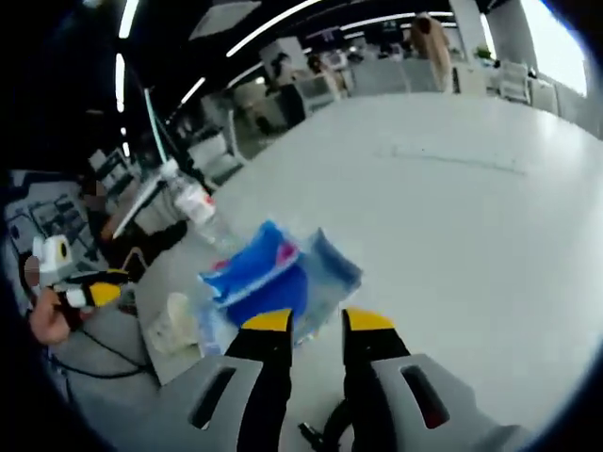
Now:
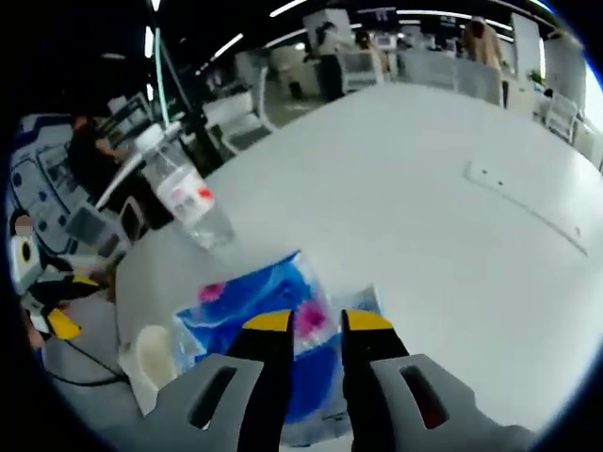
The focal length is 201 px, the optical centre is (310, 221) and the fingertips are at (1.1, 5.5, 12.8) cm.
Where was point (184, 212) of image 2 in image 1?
[196, 215]
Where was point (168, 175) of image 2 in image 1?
[184, 190]
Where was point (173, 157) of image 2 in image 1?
[185, 178]
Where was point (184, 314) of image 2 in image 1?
[204, 273]
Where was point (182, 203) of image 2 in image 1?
[195, 208]
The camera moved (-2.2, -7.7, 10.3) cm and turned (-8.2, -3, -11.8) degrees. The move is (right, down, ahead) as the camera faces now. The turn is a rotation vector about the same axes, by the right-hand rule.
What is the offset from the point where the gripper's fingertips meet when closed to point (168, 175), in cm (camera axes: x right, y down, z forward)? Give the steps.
Match in image 1: (184, 190)
Lens distortion: too large to triangulate
Estimated depth ≈ 16.1 cm
Right of the camera ≈ -14.4 cm
Down from the camera ≈ -4.6 cm
Offset = (right, down, depth) - fingertips = (-14.4, -4.6, 16.1) - (1.1, 5.5, 12.8) = (-15.5, -10.1, 3.3) cm
Would the fingertips close on that exact spot? no
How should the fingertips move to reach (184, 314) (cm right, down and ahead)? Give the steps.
Match in image 1: (204, 273)
Lens distortion: too large to triangulate
Estimated depth ≈ 14.1 cm
Right of the camera ≈ -11.5 cm
Down from the camera ≈ 8.5 cm
Offset = (right, down, depth) - fingertips = (-11.5, 8.5, 14.1) - (1.1, 5.5, 12.8) = (-12.6, 3.0, 1.3) cm
Would the fingertips close on that exact spot? no
